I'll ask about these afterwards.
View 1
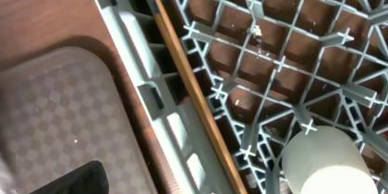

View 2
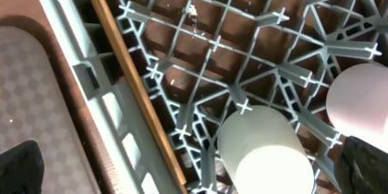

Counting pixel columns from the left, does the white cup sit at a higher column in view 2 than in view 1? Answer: no
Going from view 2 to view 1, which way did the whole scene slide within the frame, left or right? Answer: right
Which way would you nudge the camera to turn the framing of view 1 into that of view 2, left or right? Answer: right
